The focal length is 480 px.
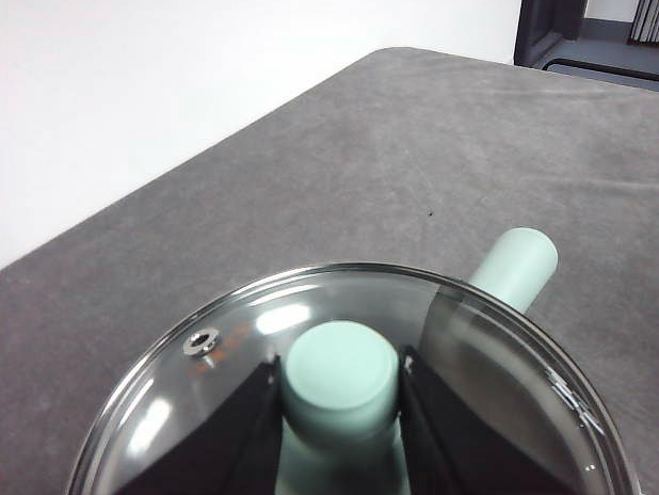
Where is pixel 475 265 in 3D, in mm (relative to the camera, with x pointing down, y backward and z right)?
(15, -401, 121)

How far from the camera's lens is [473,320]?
186mm

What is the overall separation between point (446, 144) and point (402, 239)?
6.92 inches

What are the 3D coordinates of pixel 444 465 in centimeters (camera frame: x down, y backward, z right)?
(3.3, -7.3, 1.7)

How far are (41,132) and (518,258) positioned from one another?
1.359 feet

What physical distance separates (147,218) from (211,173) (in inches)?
3.58

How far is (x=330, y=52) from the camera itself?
2.297ft

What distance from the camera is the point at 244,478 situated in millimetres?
81

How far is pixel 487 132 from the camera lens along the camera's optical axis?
1.851 feet

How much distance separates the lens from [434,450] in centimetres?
7.7

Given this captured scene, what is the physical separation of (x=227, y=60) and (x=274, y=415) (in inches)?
21.28

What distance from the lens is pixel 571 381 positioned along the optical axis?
16.0 cm

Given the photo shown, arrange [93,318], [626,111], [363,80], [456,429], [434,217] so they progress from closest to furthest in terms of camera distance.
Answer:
[456,429]
[93,318]
[434,217]
[626,111]
[363,80]

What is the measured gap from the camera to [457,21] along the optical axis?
38.13 inches

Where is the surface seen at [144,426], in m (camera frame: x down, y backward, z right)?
(0.061, -0.166, -0.063)

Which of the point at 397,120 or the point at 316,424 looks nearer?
the point at 316,424

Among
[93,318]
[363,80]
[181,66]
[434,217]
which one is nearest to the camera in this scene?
[93,318]

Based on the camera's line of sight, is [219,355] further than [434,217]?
No

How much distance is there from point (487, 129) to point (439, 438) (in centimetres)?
54.5

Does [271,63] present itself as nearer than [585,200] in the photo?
No

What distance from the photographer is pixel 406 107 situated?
0.630 meters

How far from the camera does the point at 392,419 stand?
0.115 meters

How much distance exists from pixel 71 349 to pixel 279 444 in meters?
0.322
